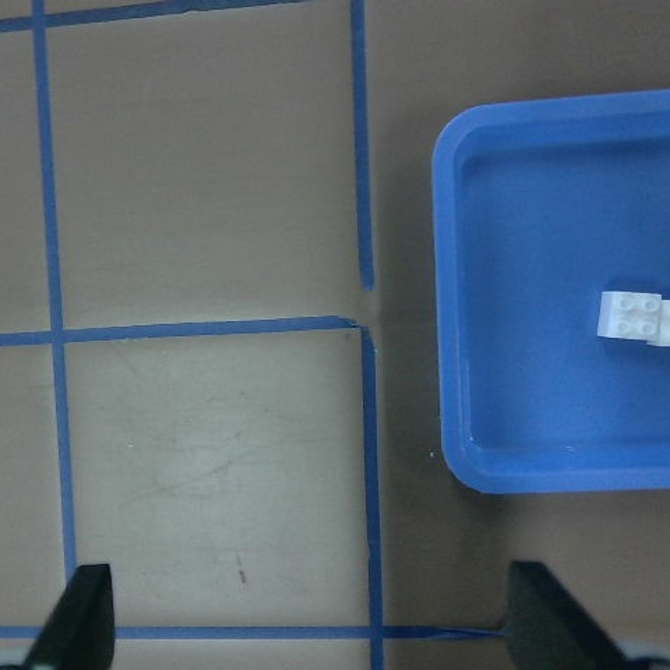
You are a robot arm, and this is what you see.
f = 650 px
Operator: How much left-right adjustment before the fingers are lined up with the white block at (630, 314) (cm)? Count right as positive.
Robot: +24.1
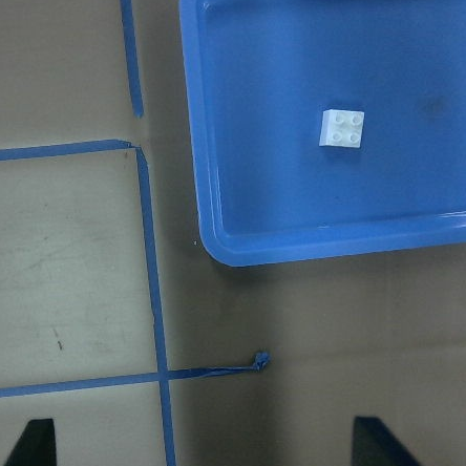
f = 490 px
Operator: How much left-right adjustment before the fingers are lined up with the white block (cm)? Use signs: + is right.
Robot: +14.7
